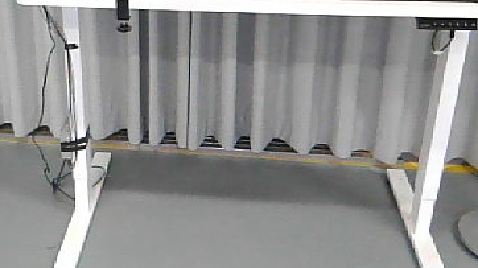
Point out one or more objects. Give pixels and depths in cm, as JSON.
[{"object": "black power cable", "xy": [54, 37], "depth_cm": 228.4}]
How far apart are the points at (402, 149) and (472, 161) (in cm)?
23.9
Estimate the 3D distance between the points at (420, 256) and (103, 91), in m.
1.20
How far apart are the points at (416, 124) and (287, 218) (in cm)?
68.4
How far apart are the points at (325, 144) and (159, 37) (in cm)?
73.5
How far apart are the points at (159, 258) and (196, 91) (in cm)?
63.6
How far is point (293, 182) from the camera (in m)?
2.32
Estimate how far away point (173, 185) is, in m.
2.27
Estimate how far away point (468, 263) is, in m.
1.89
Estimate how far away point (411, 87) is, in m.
2.33
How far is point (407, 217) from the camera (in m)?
2.09
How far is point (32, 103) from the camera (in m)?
2.46
